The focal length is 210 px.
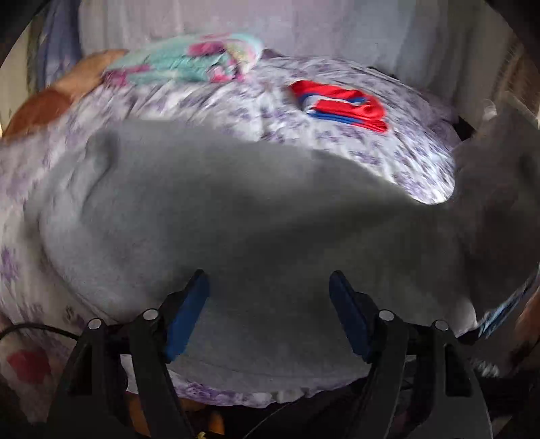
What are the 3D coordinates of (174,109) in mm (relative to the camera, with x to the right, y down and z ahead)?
(-161, -193, 292)

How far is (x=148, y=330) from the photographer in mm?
60

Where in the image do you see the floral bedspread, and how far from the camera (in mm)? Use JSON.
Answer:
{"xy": [365, 149], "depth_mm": 329}

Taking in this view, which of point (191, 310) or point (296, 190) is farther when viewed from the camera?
point (296, 190)

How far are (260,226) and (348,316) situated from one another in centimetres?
8.2

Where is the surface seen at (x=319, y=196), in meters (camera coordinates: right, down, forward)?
(0.042, -0.021, 0.165)

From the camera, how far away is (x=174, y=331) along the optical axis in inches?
2.56

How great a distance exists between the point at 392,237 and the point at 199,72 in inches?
20.68

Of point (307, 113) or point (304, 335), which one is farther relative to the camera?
point (307, 113)

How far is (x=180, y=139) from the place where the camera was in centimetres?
13.7

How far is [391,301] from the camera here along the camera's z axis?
4.77 inches

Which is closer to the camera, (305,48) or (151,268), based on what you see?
(151,268)

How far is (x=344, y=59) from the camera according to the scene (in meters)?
0.617

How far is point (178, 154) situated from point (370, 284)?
0.165m

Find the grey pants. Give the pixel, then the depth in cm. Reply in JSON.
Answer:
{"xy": [216, 209], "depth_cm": 13.6}

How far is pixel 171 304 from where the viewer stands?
77mm

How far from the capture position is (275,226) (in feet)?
0.471

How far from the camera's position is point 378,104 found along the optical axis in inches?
16.32

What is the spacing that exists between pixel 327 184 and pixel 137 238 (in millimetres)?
154

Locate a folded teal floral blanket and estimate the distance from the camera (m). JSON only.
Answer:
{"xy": [189, 61], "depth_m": 0.373}

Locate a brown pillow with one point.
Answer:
(44,105)
